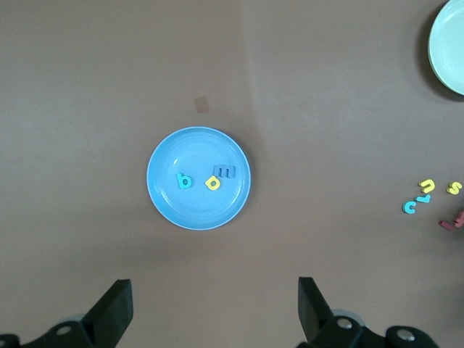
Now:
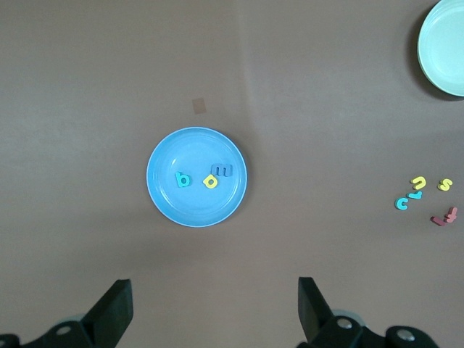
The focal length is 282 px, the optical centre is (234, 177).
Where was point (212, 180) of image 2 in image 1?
[214, 182]
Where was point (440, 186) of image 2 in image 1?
[449, 190]
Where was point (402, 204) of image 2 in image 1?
[410, 207]
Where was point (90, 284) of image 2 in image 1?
[88, 287]
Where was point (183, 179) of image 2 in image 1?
[185, 180]
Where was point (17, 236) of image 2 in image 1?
[12, 238]
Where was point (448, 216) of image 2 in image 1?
[457, 220]
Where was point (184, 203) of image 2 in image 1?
[185, 205]
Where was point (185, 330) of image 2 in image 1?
[185, 335]
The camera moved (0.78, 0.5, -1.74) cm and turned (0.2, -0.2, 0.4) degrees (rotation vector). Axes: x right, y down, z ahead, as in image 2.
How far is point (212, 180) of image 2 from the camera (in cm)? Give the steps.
In image 1: (214, 182)
Lens distortion: small
Corrected for the turn = (214, 182) rotated by (-0.2, 0.2, -0.4) degrees = (215, 183)
Shift in x = 215 − 212 = 3 px, too small to triangulate
Estimated depth ≈ 56.8 cm
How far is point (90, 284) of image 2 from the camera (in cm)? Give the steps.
In image 1: (88, 287)
Lens distortion: small
Corrected for the turn = (88, 287) rotated by (-0.2, 0.2, -0.4) degrees = (90, 289)
Shift in y = 289 − 284 = 5 px, too small to triangulate
Estimated depth ≈ 60.0 cm
